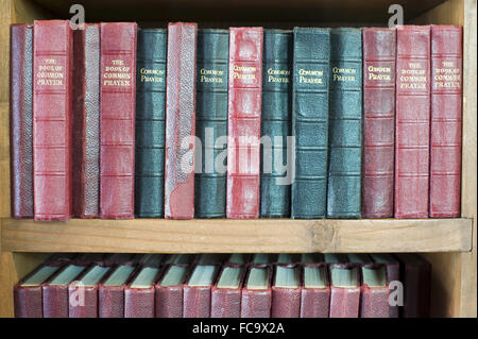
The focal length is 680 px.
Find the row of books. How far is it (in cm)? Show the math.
Position in the image: (237, 122)
Endpoints: (11, 122), (460, 122)
Size in pixels = 460 - 11 = 449 px
Real size ≈ 34.9 cm
Distance = focal length * real size / size in pixels = 680 * 34.9 / 449 = 52.9 cm
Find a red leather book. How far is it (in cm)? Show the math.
Position in the image: (52, 118)
Endpoints: (52, 20), (52, 218)
Size in pixels = 218 - 20 = 198 px
Real size ≈ 15.0 cm
Distance = focal length * real size / size in pixels = 680 * 15.0 / 198 = 51.5 cm
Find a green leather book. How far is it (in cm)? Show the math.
Position in the image: (344, 124)
Endpoints: (344, 216), (346, 29)
Size in pixels = sqrt((346 - 344)^2 + (216 - 29)^2) = 187 px
Real size ≈ 14.6 cm
Distance = focal length * real size / size in pixels = 680 * 14.6 / 187 = 53.1 cm
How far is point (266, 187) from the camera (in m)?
0.538
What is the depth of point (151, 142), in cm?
53.4
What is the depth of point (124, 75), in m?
0.525
